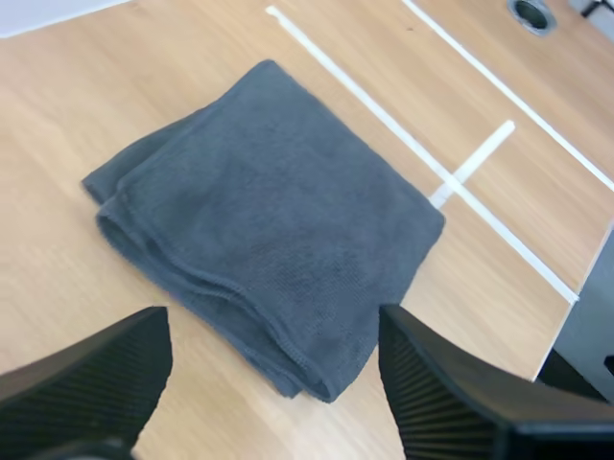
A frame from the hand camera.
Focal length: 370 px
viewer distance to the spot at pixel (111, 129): 27cm
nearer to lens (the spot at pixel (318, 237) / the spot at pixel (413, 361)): The spot at pixel (413, 361)
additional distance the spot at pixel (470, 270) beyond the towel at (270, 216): 5cm
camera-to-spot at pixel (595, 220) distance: 36cm
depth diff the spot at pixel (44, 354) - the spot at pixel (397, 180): -9cm
